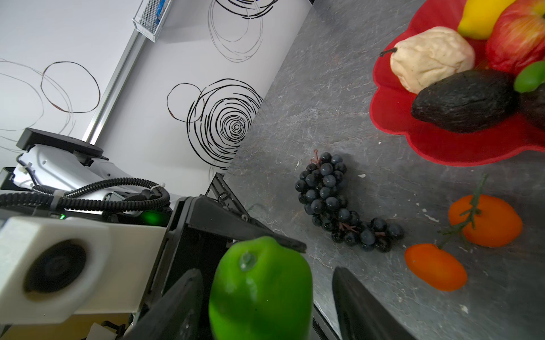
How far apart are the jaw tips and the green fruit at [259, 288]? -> ~0.02 m
